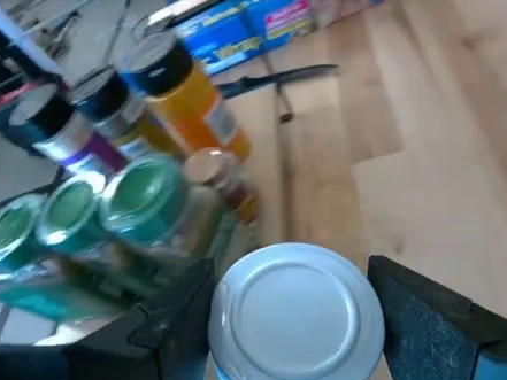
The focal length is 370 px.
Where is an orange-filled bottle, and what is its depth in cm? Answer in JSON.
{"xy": [162, 70], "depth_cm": 24.3}
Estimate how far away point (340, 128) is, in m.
0.352
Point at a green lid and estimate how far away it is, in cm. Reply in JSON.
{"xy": [145, 194], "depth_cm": 17.2}
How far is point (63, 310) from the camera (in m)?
0.259
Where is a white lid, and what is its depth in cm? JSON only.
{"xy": [296, 332], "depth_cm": 8.9}
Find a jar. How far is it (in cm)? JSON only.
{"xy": [210, 168], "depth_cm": 23.8}
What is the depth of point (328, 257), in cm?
10.1
